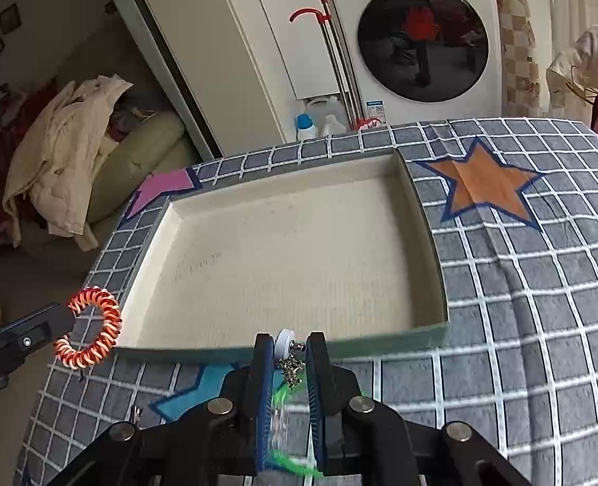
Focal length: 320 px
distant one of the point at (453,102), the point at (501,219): point at (453,102)
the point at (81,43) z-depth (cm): 114.1
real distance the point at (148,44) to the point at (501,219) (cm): 113.0
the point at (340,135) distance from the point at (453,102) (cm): 94.7
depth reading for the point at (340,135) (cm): 43.6
